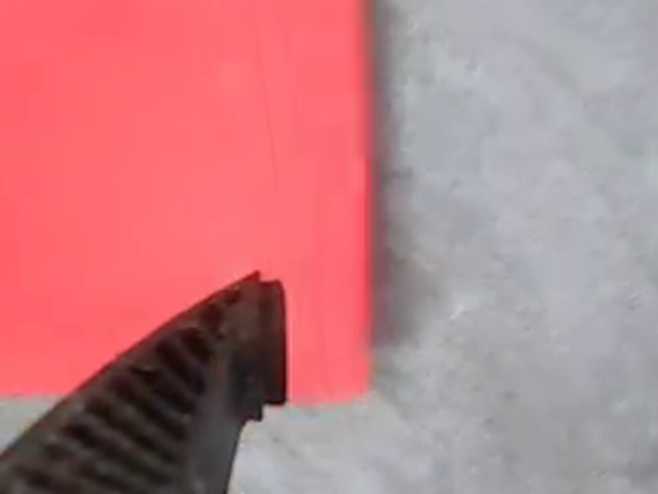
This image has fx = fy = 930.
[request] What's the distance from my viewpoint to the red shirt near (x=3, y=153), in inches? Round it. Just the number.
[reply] 9
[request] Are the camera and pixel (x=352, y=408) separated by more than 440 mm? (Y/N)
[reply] N
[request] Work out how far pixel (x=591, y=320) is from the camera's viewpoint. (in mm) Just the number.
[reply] 234
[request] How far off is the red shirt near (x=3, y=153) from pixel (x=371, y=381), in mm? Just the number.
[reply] 107
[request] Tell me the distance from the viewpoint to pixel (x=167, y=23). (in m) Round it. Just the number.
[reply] 0.20
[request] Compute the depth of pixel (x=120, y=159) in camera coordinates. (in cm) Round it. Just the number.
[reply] 22
